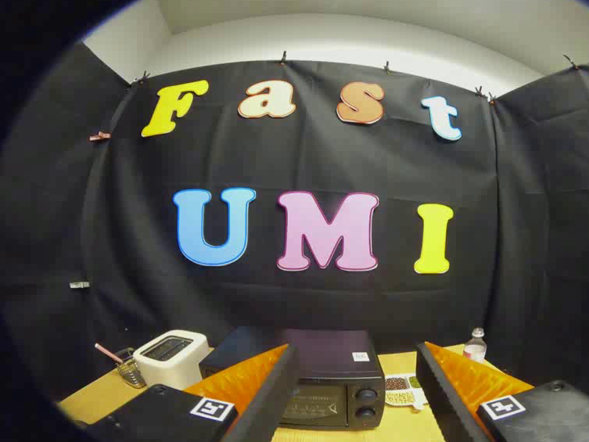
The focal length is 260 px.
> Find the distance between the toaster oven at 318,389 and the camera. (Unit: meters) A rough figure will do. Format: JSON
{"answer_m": 0.33}
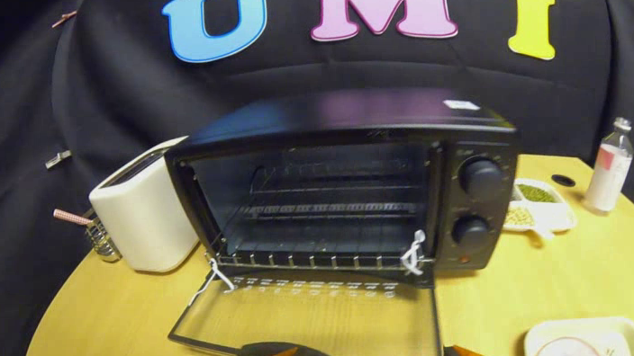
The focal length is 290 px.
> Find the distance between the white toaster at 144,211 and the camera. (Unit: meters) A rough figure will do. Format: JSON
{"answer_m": 0.33}
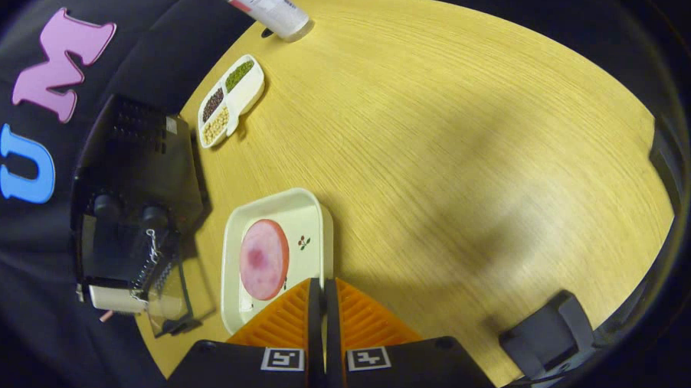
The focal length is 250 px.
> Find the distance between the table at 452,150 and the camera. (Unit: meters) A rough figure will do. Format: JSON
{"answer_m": 0.17}
